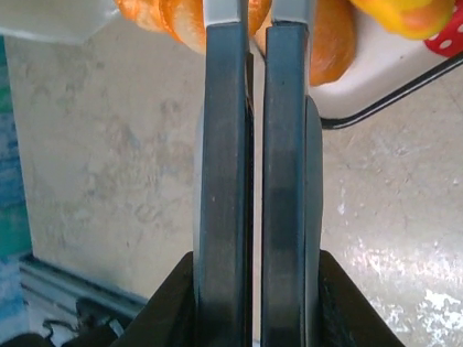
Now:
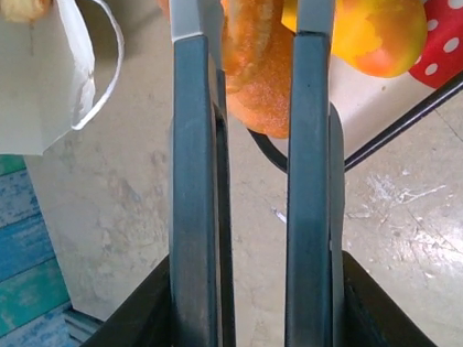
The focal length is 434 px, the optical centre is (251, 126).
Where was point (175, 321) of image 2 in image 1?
on the gripper
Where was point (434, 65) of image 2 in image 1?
[449, 41]
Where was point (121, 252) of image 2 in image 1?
[105, 198]
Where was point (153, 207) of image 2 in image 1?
[152, 153]
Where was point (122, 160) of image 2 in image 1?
[129, 106]
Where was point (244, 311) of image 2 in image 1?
hidden
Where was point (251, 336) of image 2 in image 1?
hidden
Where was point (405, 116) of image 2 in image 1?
[418, 78]
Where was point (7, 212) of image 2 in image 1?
out of view
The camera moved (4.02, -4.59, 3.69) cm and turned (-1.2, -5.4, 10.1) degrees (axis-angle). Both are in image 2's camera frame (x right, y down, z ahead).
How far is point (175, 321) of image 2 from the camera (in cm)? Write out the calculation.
In image 1: it moves with the camera, so can't triangulate
Estimated depth: about 7.5 cm
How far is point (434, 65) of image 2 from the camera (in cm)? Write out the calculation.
In image 1: (449, 41)
Lens distortion: small
With the camera's turn undone = (449, 41) rotated by (1.2, 5.4, -10.1) degrees = (482, -12)
Parallax in y = -12 - 65 = -77 px
Pixels from centre = -12 - 126 = -138 px
Depth = (focal length * move down - pixels from centre * move ahead) / parallax = (434 * (-4.59) - (-138) * 3.69) / (-77) = (-1992.06 - (-509.22)) / (-77) = -1482.84 / (-77) = 19.3 cm
